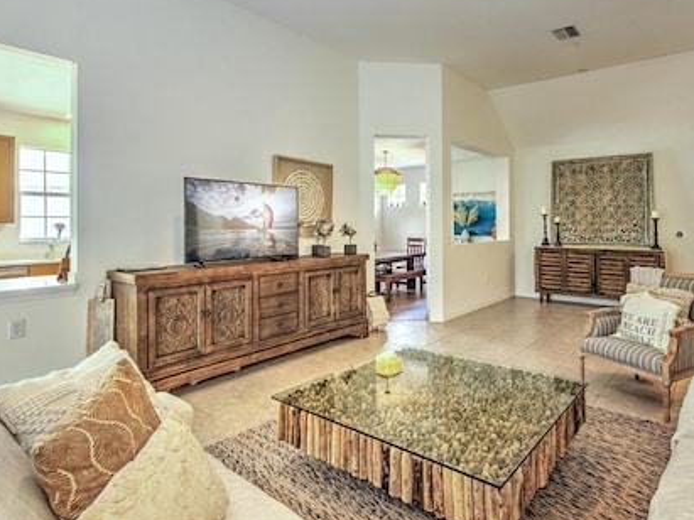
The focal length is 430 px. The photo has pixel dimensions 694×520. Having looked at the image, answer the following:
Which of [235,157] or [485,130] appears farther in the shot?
[485,130]

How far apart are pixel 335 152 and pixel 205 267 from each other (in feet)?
7.19

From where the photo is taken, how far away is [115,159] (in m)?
3.21

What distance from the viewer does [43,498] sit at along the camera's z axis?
1.04m

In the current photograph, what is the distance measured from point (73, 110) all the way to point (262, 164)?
1.60 metres

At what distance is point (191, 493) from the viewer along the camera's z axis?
1.18 m

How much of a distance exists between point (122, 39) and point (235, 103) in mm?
1005

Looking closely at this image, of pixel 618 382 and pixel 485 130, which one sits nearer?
pixel 618 382

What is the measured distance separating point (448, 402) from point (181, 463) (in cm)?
133

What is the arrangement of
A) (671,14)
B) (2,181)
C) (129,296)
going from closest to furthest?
(129,296), (671,14), (2,181)

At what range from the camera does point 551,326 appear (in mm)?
5004

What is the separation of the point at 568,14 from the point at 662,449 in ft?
11.9

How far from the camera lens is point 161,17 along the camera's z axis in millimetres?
3361

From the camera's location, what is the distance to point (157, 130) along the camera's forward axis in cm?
342

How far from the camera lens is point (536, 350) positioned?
13.5 feet

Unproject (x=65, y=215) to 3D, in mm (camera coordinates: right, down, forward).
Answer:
(-3621, -610, 5696)

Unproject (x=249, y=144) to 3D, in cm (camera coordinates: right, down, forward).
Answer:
(-92, -112, 406)

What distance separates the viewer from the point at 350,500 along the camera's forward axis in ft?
6.57

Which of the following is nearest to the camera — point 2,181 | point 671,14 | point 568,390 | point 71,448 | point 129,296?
point 71,448

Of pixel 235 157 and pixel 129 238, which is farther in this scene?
pixel 235 157

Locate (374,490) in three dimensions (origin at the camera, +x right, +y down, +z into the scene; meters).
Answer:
(0.13, 1.06, 2.06)

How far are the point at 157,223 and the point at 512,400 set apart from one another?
2.87 metres

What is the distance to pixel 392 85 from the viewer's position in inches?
204
